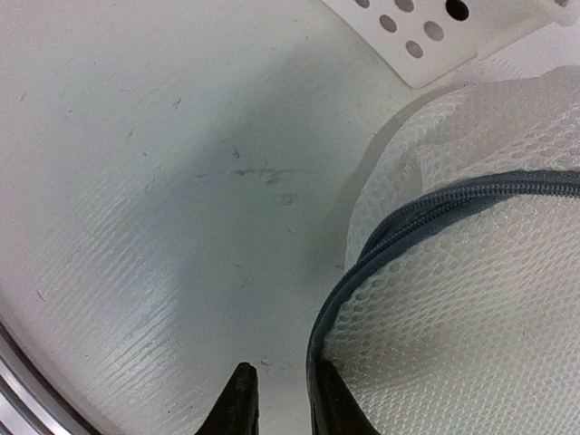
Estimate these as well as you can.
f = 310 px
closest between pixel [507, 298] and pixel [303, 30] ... pixel [507, 298]
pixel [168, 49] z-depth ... 116 millimetres
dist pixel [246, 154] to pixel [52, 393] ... 148 millimetres
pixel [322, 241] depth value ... 125 millimetres
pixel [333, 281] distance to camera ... 126 millimetres
